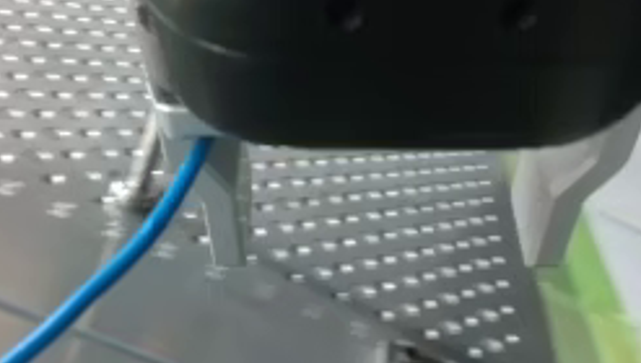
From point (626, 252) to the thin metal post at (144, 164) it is 305 millimeters.
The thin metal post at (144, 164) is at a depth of 303 millimeters.
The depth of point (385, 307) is 324 millimeters.
